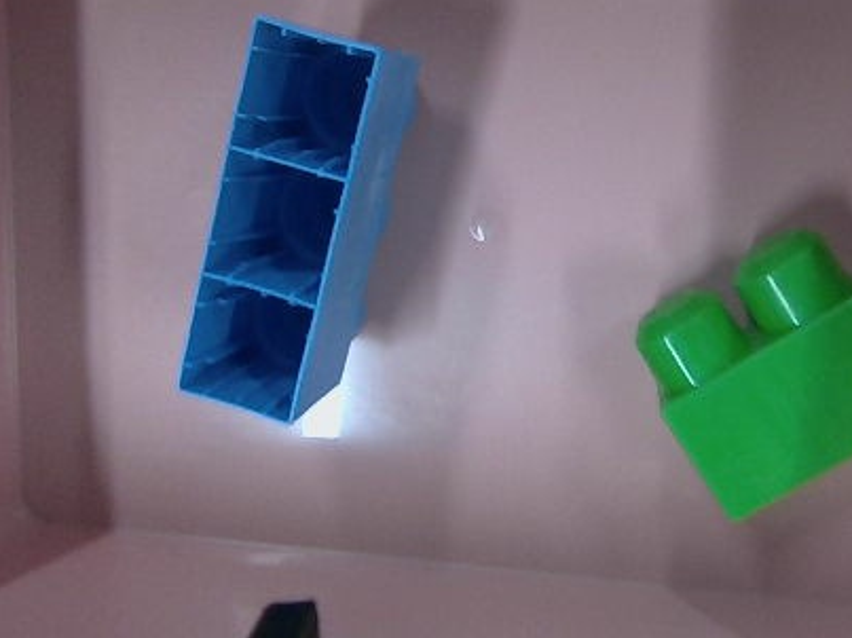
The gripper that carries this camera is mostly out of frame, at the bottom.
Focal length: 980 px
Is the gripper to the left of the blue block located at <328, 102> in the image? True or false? False
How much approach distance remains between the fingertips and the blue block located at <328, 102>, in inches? The blue block located at <328, 102>: 4.3 inches.
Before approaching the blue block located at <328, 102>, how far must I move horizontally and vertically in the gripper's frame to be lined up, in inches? You'd move 2.7 inches left and 3.5 inches up.
